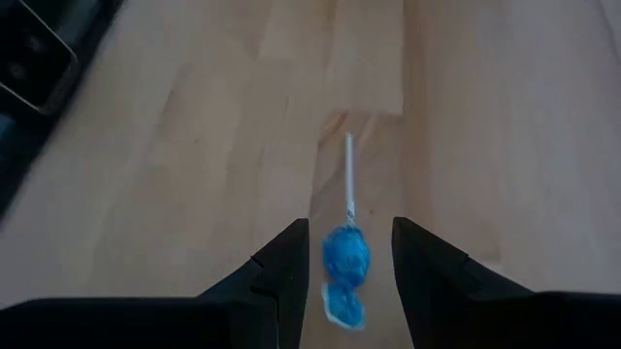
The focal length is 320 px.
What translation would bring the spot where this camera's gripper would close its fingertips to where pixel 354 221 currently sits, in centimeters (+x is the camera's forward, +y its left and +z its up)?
(4.5, -1.0, -0.4)

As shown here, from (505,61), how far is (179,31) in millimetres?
212

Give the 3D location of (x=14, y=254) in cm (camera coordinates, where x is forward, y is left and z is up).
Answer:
(14.8, 14.2, -3.7)

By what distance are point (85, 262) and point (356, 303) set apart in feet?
0.41

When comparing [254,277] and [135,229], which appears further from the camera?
[135,229]

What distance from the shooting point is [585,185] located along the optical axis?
162mm

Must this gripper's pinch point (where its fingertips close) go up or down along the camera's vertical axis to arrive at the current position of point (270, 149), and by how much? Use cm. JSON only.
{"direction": "up", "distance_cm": 3.3}

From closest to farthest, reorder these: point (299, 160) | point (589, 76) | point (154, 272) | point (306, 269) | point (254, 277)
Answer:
point (254, 277), point (306, 269), point (154, 272), point (299, 160), point (589, 76)

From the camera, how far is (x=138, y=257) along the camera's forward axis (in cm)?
14.7

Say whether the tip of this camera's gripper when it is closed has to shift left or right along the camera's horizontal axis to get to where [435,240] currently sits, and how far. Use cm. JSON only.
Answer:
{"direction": "right", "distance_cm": 2.2}

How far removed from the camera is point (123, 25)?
213mm

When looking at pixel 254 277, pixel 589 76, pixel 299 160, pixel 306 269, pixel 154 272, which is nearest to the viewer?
pixel 254 277

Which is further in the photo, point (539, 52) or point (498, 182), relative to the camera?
point (539, 52)

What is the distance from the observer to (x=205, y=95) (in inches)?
7.38

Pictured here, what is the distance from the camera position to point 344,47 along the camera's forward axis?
203 mm

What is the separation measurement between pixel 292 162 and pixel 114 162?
0.316 ft

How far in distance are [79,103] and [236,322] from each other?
0.20 metres

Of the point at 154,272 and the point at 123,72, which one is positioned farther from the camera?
the point at 123,72

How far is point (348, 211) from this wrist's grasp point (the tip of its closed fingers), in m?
0.05

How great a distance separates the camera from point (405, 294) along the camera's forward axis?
0.294 feet

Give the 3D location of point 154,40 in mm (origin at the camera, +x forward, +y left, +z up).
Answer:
(207, 105, 90)

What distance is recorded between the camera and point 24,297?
0.460 ft

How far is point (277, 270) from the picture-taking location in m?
0.07

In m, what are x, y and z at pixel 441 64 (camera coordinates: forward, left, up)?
(0.197, -0.080, 0.070)

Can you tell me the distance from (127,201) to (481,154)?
0.19 m

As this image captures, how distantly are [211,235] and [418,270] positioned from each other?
4.14 inches

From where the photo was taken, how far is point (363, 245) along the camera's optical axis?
135 mm
